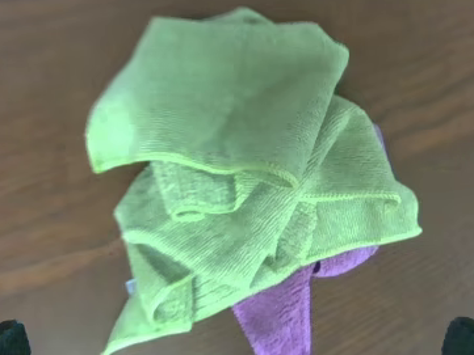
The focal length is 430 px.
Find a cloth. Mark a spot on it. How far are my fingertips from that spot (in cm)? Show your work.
Where the fingertips would meet: at (229, 352), depth: about 9.5 cm
Cloth: at (267, 191), depth: about 27.0 cm
Ahead = object depth - fingertip depth = 27.0 - 9.5 = 17.5 cm
Right of the fingertips: about 2.4 cm
Down from the fingertips: about -3.7 cm
Straight-line distance = sqrt(ahead^2 + right^2 + down^2) = sqrt(17.5^2 + 2.4^2 + (-3.7)^2) = 18.0 cm
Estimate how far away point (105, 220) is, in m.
0.330
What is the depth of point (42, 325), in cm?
31.3
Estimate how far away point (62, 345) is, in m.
0.311
